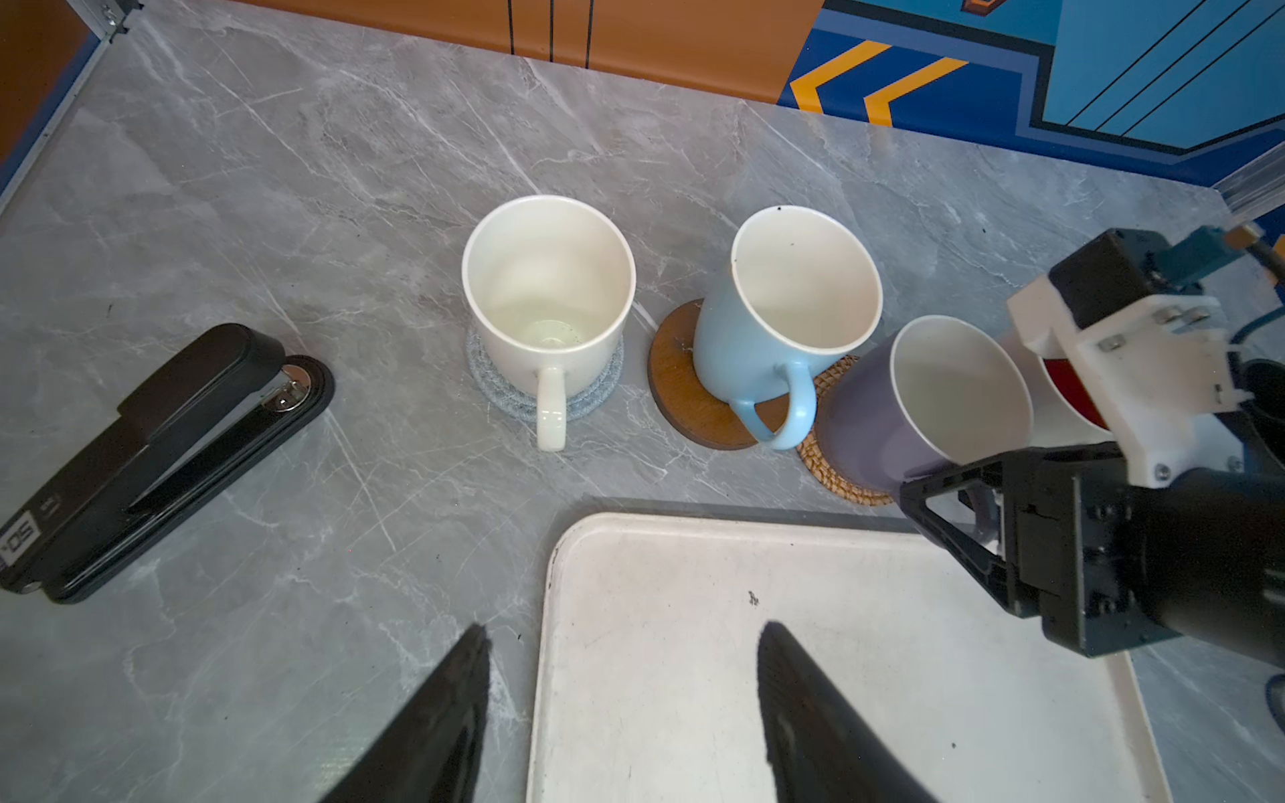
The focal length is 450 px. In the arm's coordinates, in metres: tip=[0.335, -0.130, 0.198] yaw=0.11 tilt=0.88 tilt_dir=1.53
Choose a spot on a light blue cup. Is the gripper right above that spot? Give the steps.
Light blue cup: at (756, 327)
Where the gripper would land: (565, 620)
Gap right in the image ≈ 0.080 m
Gap up in the image ≈ 0.124 m
Image right, in the arm's axes = (cos(yaw), sin(yaw)) = (cos(0.11), sin(0.11)) = (0.994, 0.110)
Image up, in the arm's axes = (-sin(yaw), cos(yaw)) = (-0.110, 0.994)
Move = gap right * image right + gap up * image up = 0.080 * (0.994, 0.110) + 0.124 * (-0.110, 0.994) = (0.066, 0.132) m
New position = tip + move = (0.335, -0.130) + (0.066, 0.132) = (0.401, 0.002) m
Length of the move = sqrt(0.066^2 + 0.132^2) = 0.148 m
Lined up (within 0.02 m)? 0.148 >= 0.02, so no
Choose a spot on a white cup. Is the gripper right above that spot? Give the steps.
White cup: at (546, 272)
Where the gripper would land: (565, 620)
Gap right in the image ≈ -0.023 m
Gap up in the image ≈ 0.179 m
Image right, in the arm's axes = (cos(yaw), sin(yaw)) = (cos(0.11), sin(0.11)) = (0.994, 0.110)
Image up, in the arm's axes = (-sin(yaw), cos(yaw)) = (-0.110, 0.994)
Move = gap right * image right + gap up * image up = -0.023 * (0.994, 0.110) + 0.179 * (-0.110, 0.994) = (-0.043, 0.175) m
New position = tip + move = (0.335, -0.130) + (-0.043, 0.175) = (0.292, 0.045) m
Length of the move = sqrt((-0.043)^2 + 0.175^2) = 0.180 m
Lined up (within 0.02 m)? 0.180 >= 0.02, so no
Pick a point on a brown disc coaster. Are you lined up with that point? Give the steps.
Brown disc coaster: at (707, 422)
Where the gripper would land: (565, 620)
Gap right in the image ≈ 0.090 m
Gap up in the image ≈ 0.113 m
Image right, in the arm's axes = (cos(yaw), sin(yaw)) = (cos(0.11), sin(0.11)) = (0.994, 0.110)
Image up, in the arm's axes = (-sin(yaw), cos(yaw)) = (-0.110, 0.994)
Move = gap right * image right + gap up * image up = 0.090 * (0.994, 0.110) + 0.113 * (-0.110, 0.994) = (0.077, 0.122) m
New position = tip + move = (0.335, -0.130) + (0.077, 0.122) = (0.412, -0.008) m
Length of the move = sqrt(0.077^2 + 0.122^2) = 0.144 m
Lined up (within 0.02 m)? 0.144 >= 0.02, so no
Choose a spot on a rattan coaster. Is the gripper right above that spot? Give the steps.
Rattan coaster: at (859, 494)
Where the gripper would land: (565, 620)
Gap right in the image ≈ 0.200 m
Gap up in the image ≈ 0.070 m
Image right, in the arm's axes = (cos(yaw), sin(yaw)) = (cos(0.11), sin(0.11)) = (0.994, 0.110)
Image up, in the arm's axes = (-sin(yaw), cos(yaw)) = (-0.110, 0.994)
Move = gap right * image right + gap up * image up = 0.200 * (0.994, 0.110) + 0.070 * (-0.110, 0.994) = (0.191, 0.092) m
New position = tip + move = (0.335, -0.130) + (0.191, 0.092) = (0.526, -0.038) m
Length of the move = sqrt(0.191^2 + 0.092^2) = 0.212 m
Lined up (within 0.02 m)? 0.212 >= 0.02, so no
